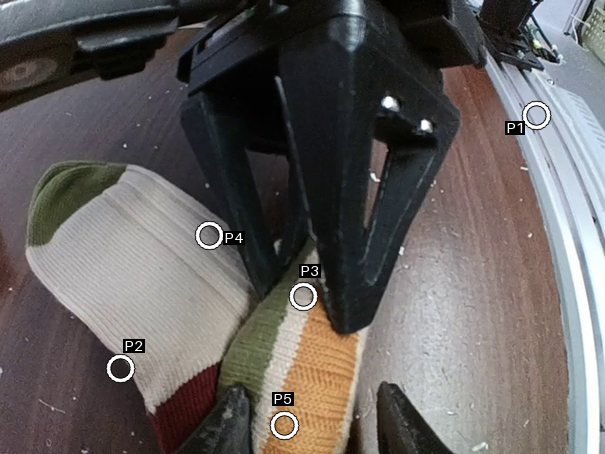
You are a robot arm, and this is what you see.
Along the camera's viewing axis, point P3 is 0.091 m out.
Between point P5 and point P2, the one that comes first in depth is point P5.
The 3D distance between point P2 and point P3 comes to 0.092 m.
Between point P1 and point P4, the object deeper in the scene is point P1.
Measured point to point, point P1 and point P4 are 0.279 m apart.
